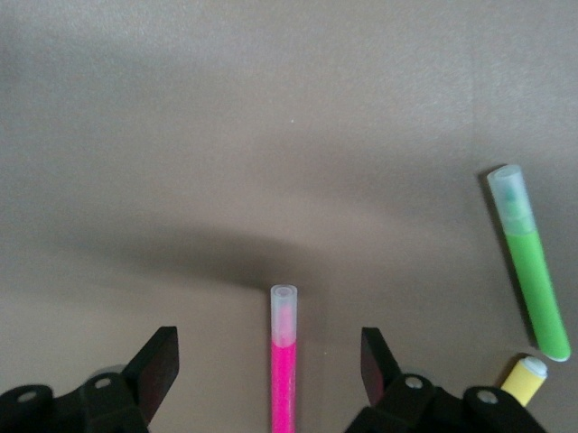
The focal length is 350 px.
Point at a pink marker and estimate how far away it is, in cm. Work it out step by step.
Pixel: (284, 360)
Edge pixels: (270, 358), (295, 359)
Size in pixels = √((295 - 270)² + (359 - 358)²) = 25 px
True size ≈ 1.6 cm
Depth = focal length · true size / size in pixels = 350 · 1.6 / 25 = 22.4 cm
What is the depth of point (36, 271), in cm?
20.7
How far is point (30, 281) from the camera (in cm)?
21.0
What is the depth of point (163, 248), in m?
0.200
